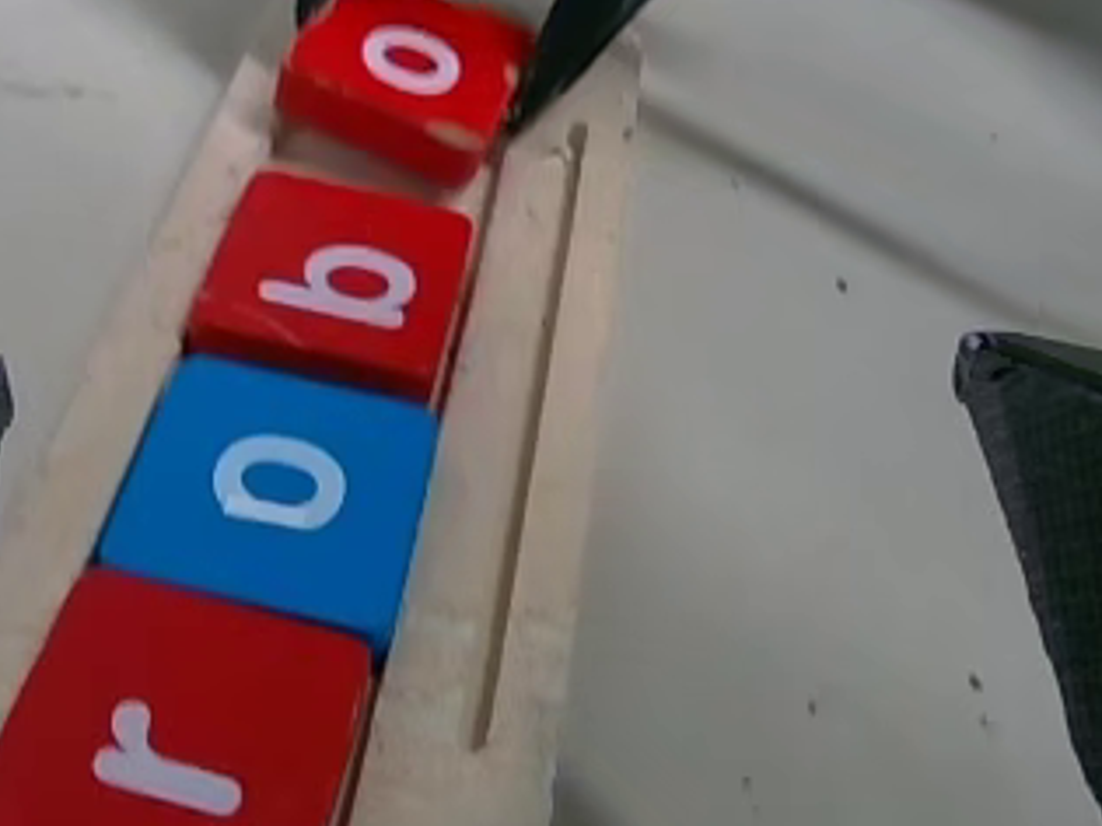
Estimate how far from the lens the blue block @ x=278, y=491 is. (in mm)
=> 149 mm
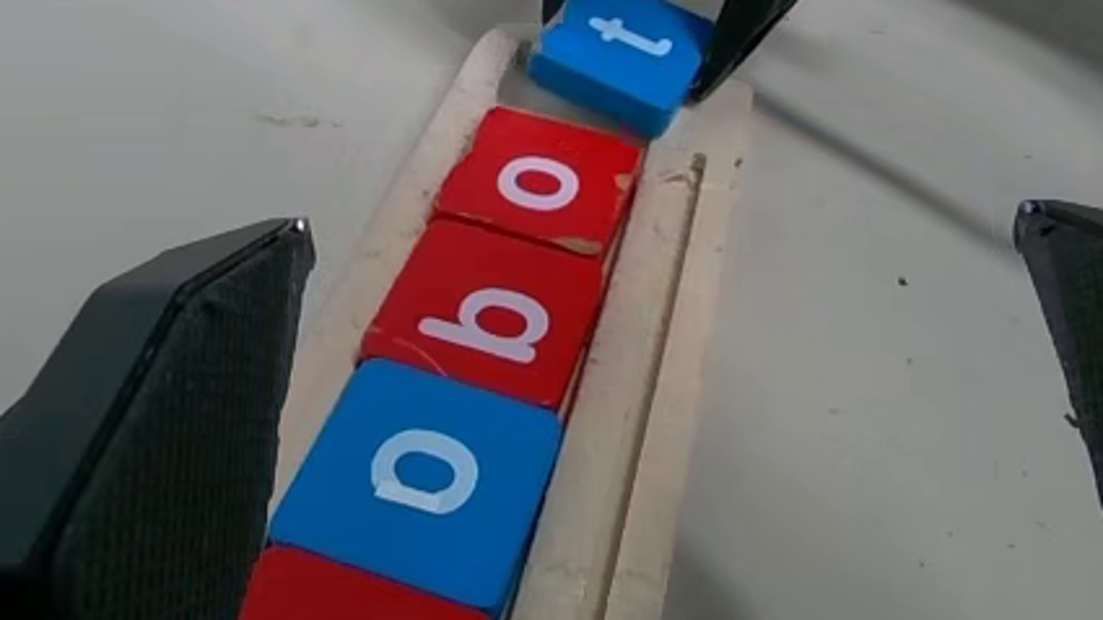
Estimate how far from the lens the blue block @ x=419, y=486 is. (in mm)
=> 139 mm
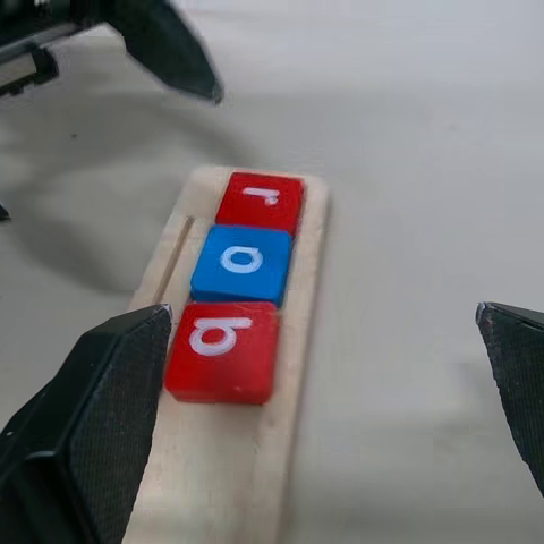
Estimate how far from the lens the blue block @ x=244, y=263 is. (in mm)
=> 159 mm
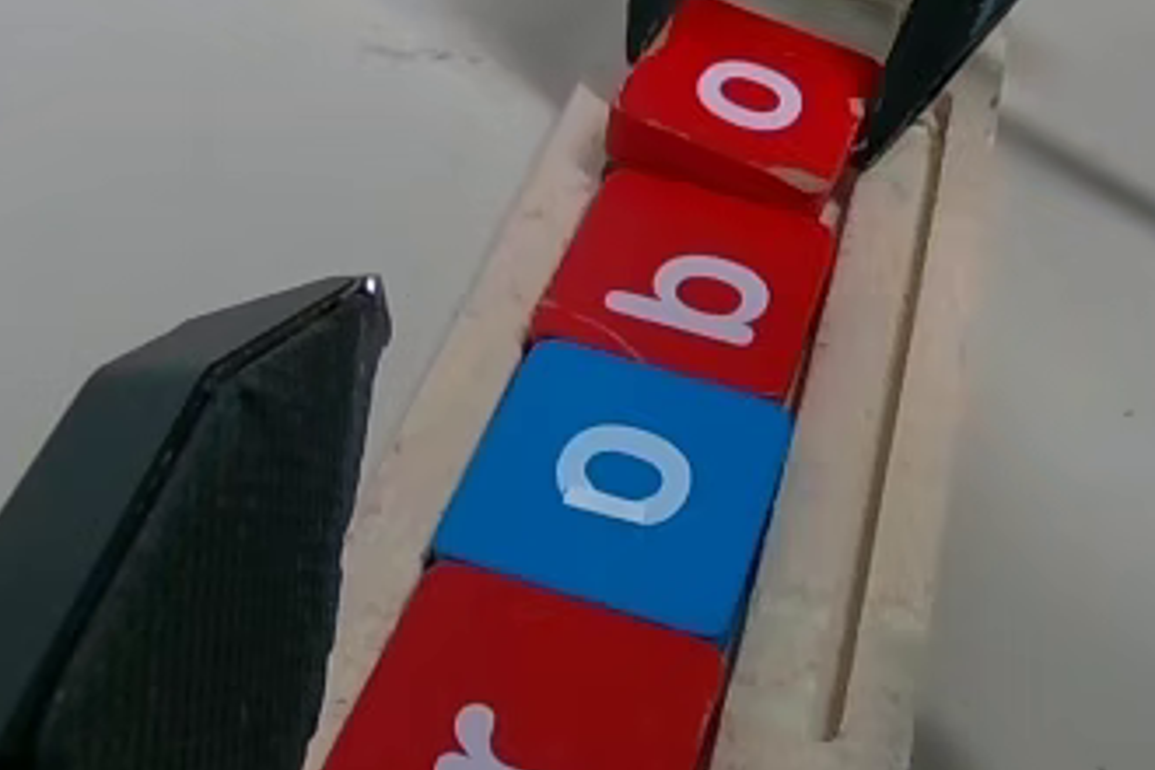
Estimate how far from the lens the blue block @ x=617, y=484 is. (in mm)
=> 147 mm
